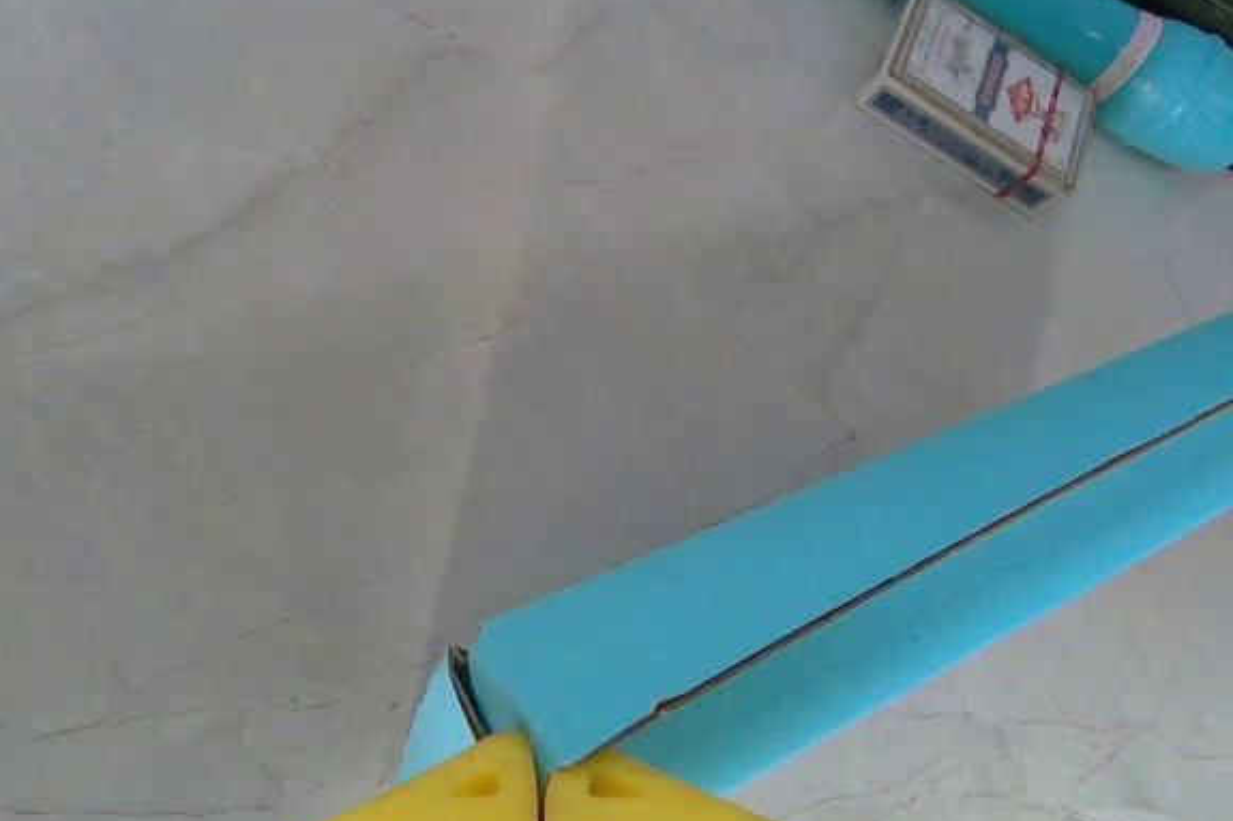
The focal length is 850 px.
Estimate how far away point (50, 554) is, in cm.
20.5
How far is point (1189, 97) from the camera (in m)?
0.33
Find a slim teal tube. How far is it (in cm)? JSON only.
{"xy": [1174, 112], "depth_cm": 33.6}
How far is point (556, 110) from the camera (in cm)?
28.5
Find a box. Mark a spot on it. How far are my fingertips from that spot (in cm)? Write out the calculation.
Where the fingertips would meet: at (541, 792), depth ≈ 9.3 cm
Box: at (959, 86), depth ≈ 31.9 cm
Ahead = object depth - fingertip depth = 31.9 - 9.3 = 22.6 cm
Right of the fingertips ≈ 16.2 cm
Down from the fingertips ≈ -18.3 cm
Distance = √(ahead² + right² + down²) = √(22.6² + 16.2² + (-18.3)²) = 33.3 cm
